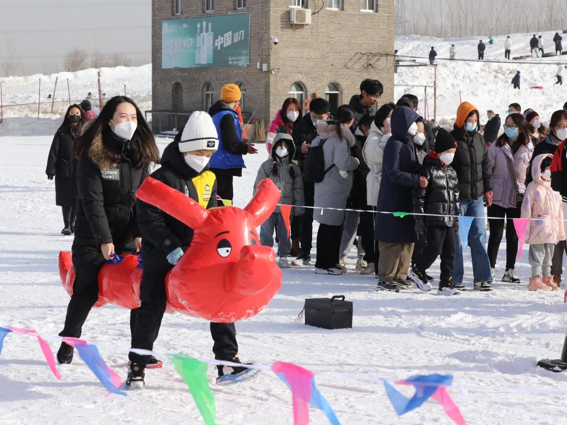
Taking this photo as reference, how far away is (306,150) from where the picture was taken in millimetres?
20844

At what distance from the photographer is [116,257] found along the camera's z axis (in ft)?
35.8

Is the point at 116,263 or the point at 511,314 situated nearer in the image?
the point at 116,263

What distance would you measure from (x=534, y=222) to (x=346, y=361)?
21.5ft

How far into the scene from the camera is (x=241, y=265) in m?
8.64

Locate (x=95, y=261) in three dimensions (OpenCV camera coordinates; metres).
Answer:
(-1.26, 0.33, 10.89)

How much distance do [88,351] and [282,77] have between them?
235 ft

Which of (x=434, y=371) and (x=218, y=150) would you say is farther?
(x=218, y=150)

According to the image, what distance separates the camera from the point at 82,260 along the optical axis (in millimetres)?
10903

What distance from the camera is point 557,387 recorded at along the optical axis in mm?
10301

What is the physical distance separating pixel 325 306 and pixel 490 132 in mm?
11438

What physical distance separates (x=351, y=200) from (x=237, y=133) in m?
1.70

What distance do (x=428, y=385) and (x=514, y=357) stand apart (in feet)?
16.5

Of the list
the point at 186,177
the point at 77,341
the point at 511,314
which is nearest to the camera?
the point at 77,341

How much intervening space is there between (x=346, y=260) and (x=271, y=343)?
8692 millimetres

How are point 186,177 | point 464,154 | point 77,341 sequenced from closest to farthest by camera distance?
1. point 77,341
2. point 186,177
3. point 464,154

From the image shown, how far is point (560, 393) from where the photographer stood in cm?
736

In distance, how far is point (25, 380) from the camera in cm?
1061

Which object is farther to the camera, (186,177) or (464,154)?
(464,154)

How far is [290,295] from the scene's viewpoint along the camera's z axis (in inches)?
661

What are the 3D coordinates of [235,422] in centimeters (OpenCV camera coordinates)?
(-27, 117, 908)

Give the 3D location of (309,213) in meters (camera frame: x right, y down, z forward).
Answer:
(0.34, 0.01, 20.75)

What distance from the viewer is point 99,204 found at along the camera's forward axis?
35.6 ft
